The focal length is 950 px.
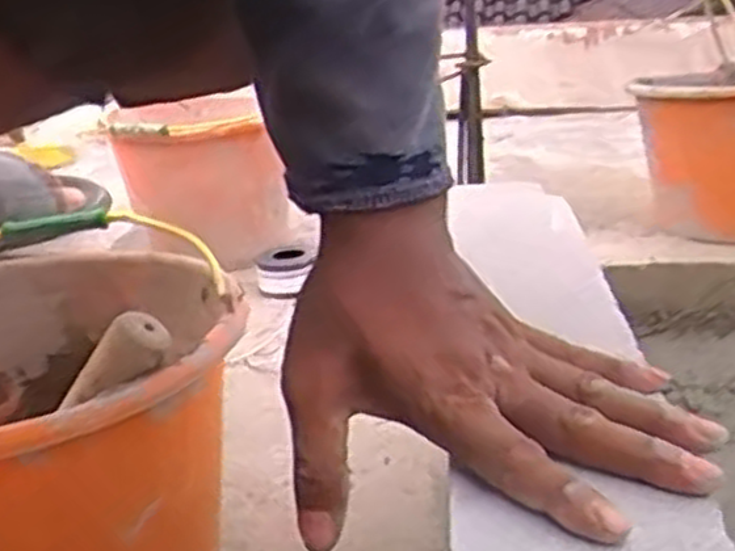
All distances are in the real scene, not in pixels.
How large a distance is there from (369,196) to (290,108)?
0.051m

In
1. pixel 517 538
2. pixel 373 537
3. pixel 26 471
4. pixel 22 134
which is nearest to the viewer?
pixel 517 538

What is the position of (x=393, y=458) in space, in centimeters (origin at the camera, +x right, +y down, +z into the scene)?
(2.2, 15.5, 80.8)

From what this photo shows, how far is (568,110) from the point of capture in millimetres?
2346

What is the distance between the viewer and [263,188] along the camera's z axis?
1360mm

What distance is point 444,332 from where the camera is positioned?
391mm

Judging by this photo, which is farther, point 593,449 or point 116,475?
point 116,475

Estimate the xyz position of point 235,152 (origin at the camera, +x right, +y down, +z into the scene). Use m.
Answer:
(-0.187, -0.175, 1.365)

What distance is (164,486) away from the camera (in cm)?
55.2

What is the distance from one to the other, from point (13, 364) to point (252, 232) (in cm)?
66.8

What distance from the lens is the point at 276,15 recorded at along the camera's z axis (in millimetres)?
394

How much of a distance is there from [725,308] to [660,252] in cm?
11.2

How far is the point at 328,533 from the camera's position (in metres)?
0.386

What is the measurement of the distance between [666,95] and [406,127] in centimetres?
96.0

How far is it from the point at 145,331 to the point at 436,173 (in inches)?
7.73

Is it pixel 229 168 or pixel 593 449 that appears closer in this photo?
pixel 593 449

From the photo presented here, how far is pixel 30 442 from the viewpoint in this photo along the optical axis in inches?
18.87

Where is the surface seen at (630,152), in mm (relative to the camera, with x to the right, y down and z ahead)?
(520, -242, 1863)

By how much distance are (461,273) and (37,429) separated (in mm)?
230

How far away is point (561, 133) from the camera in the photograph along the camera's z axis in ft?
7.296

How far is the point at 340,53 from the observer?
15.22 inches

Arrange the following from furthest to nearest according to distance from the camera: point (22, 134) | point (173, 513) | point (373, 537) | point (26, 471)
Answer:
point (22, 134) → point (373, 537) → point (173, 513) → point (26, 471)

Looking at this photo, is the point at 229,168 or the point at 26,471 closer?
the point at 26,471
